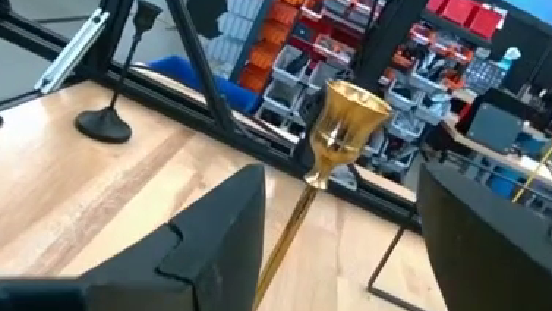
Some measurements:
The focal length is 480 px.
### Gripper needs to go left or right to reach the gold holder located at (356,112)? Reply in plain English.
Right for the gold holder.

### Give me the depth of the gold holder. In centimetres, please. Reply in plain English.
I'd estimate 19.9 cm.

